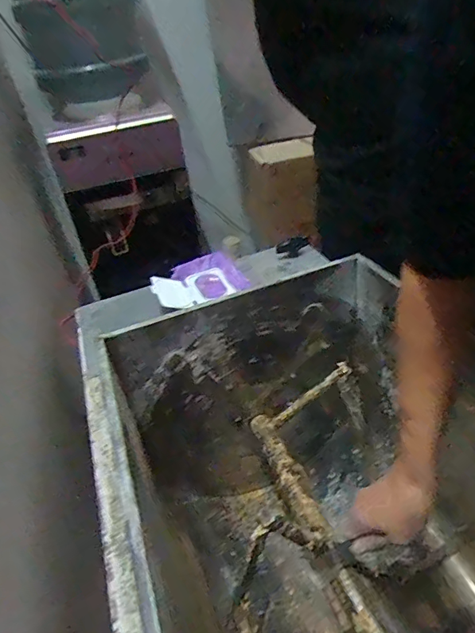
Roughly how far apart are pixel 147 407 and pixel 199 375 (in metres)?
0.084

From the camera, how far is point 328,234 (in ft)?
2.359

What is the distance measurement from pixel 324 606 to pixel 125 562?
0.406 m

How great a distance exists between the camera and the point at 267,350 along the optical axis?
2.078 ft

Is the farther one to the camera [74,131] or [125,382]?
[74,131]

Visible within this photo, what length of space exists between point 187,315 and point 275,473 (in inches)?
10.43

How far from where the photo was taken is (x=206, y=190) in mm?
1197

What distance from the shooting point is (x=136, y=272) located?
119.8 centimetres

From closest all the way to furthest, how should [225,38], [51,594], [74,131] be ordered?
[51,594], [74,131], [225,38]

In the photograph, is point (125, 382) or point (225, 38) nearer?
point (125, 382)

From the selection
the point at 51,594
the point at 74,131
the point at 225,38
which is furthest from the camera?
the point at 225,38

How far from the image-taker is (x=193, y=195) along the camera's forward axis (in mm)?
1160

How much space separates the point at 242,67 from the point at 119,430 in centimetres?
110.5

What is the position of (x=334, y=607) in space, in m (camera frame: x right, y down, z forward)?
(0.140, 0.421, 0.637)

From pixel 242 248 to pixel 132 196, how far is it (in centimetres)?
45.7

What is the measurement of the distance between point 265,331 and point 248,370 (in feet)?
0.218

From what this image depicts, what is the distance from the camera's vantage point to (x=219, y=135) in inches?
46.17

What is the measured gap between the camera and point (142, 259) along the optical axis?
3.860ft

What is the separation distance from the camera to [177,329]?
0.558m

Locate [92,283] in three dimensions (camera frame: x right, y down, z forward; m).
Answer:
(-0.354, -0.081, 1.063)

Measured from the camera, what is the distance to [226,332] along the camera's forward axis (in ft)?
1.936

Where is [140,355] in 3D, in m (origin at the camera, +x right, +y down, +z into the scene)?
(-0.124, 0.050, 0.557)

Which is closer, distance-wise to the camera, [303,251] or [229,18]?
[303,251]
